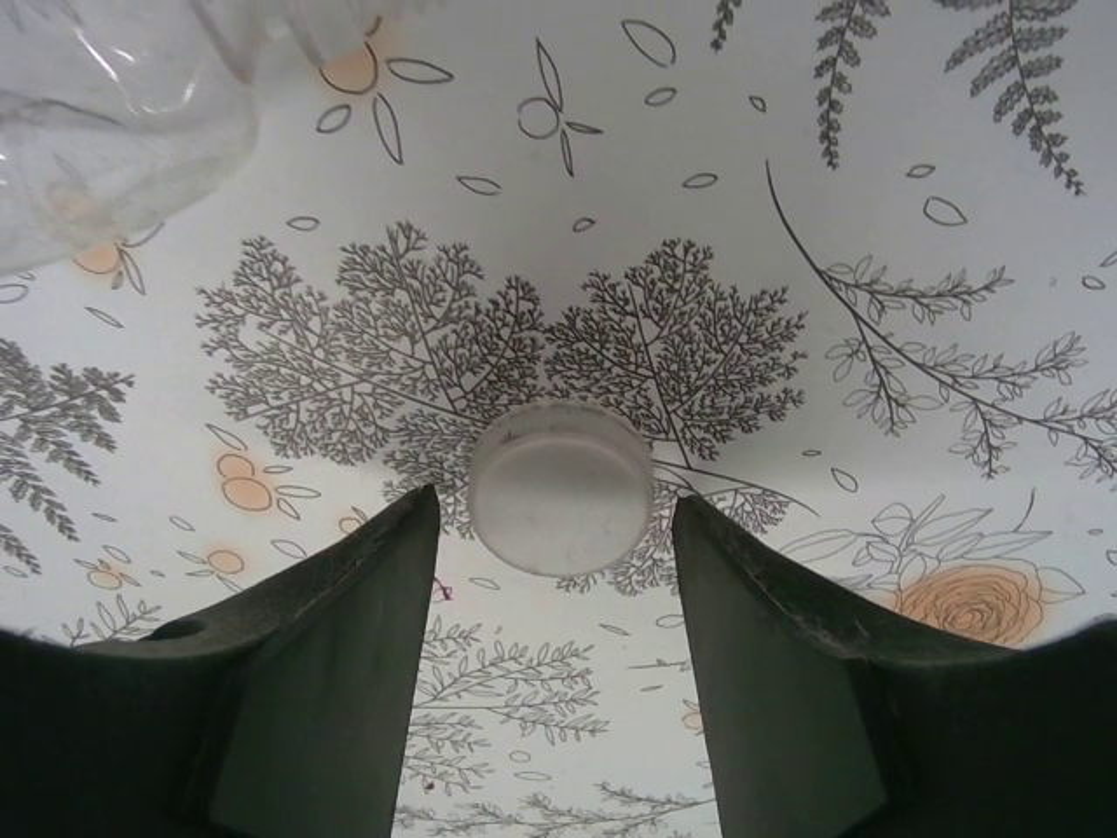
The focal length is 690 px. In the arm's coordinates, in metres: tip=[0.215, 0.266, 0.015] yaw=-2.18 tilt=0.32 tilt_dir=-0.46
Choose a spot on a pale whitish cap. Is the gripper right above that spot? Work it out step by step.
Pale whitish cap: pixel (561, 472)
Going straight down, the gripper lands at: (553, 504)
Offset right in the image ~ 0.002 m
Offset up in the image ~ 0.013 m
Image right, in the arm's axes = (cos(yaw), sin(yaw)) = (cos(-2.18), sin(-2.18)) = (-0.572, -0.820)
Image up, in the arm's axes = (-sin(yaw), cos(yaw)) = (0.820, -0.572)
Move = offset right * image right + offset up * image up = 0.002 * (-0.572, -0.820) + 0.013 * (0.820, -0.572) = (0.010, -0.009) m
New position = tip + move = (0.215, 0.266) + (0.010, -0.009) = (0.225, 0.257) m
Length of the move = sqrt(0.010**2 + (-0.009)**2) = 0.013 m
Lined up (within 0.02 m)? 0.013 < 0.02, so yes
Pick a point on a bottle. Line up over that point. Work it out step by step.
Bottle: pixel (126, 95)
Going straight down, the gripper lands at: (553, 504)
Offset right in the image ~ -0.071 m
Offset up in the image ~ 0.081 m
Image right, in the arm's axes = (cos(yaw), sin(yaw)) = (cos(-2.18), sin(-2.18)) = (-0.572, -0.820)
Image up, in the arm's axes = (-sin(yaw), cos(yaw)) = (0.820, -0.572)
Move = offset right * image right + offset up * image up = -0.071 * (-0.572, -0.820) + 0.081 * (0.820, -0.572) = (0.107, 0.012) m
New position = tip + move = (0.215, 0.266) + (0.107, 0.012) = (0.322, 0.278) m
Length of the move = sqrt(0.107**2 + 0.012**2) = 0.108 m
Lined up already (within 0.02 m)? 0.108 >= 0.02, so no
